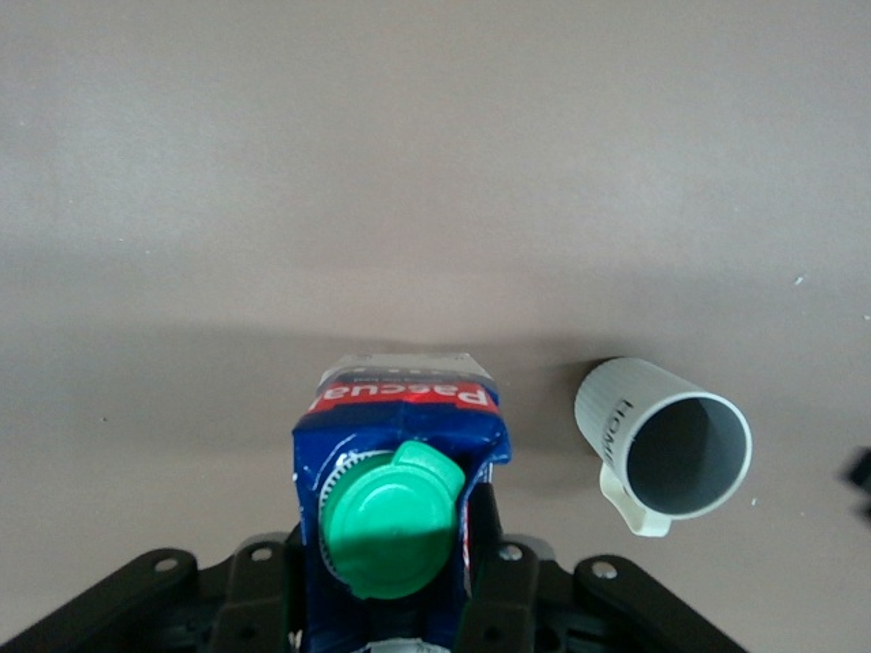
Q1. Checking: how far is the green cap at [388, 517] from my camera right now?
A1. Roughly 11.5cm from the viewpoint.

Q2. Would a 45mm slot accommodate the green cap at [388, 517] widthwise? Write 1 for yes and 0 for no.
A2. 1

